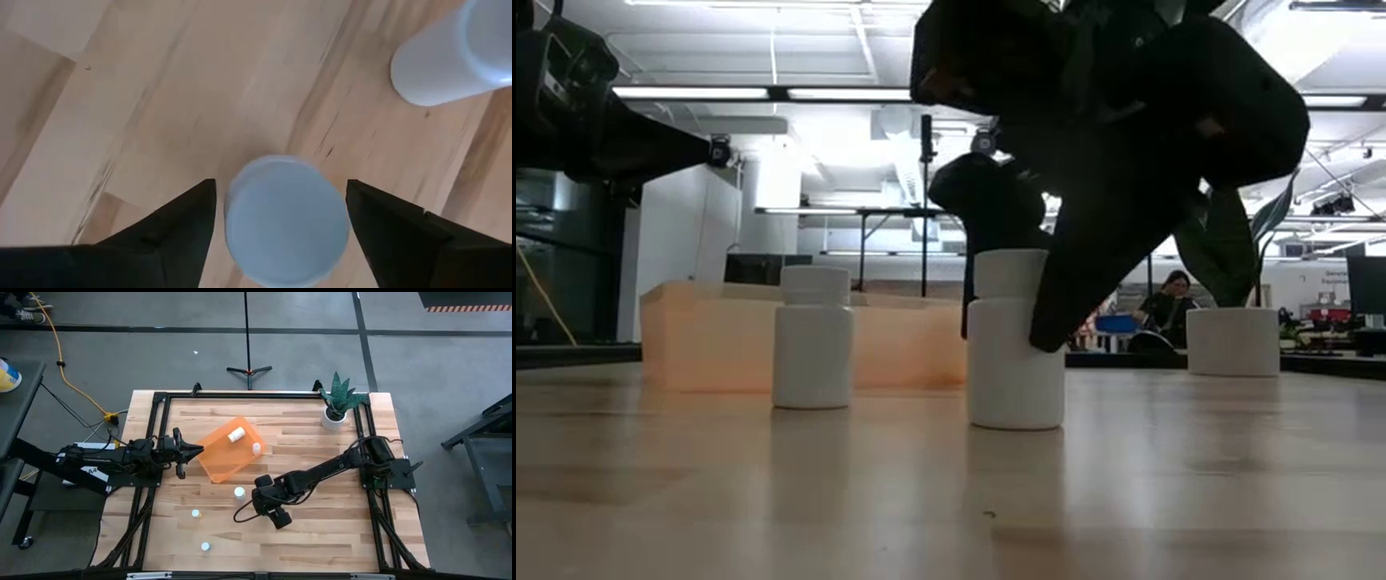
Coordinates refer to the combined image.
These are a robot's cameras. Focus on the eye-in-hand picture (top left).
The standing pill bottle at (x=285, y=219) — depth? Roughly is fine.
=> 9 cm
